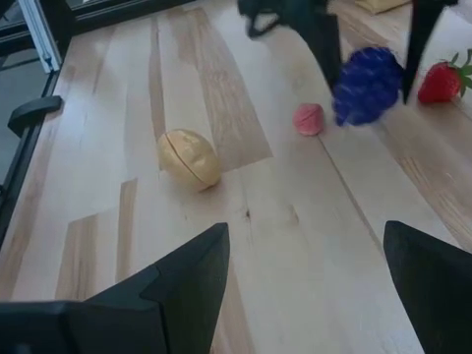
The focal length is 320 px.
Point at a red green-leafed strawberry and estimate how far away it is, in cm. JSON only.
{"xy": [447, 82], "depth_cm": 26.7}
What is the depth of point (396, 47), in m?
0.35
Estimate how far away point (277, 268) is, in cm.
20.8
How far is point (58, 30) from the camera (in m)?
0.49
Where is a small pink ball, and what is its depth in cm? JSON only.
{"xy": [308, 114], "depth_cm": 27.1}
